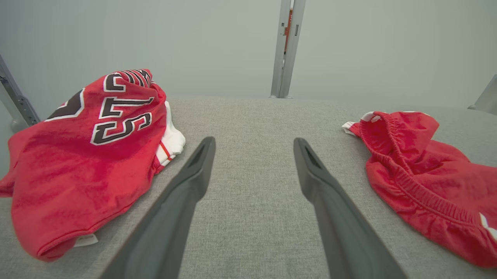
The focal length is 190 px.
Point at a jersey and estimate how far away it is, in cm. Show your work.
Pixel: (89, 155)
Edge pixels: (54, 111), (122, 213)
Apparent size = √((122 − 54)² + (213 − 111)²) = 123 px
Actual size ≈ 11.8 cm
Distance = focal length × actual size ÷ apparent size = 190 × 11.8 ÷ 123 = 18.2 cm
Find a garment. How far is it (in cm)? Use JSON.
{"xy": [419, 170], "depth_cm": 21.8}
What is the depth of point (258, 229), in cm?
17.9
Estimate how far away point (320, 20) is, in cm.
62.0
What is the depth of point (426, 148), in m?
0.228
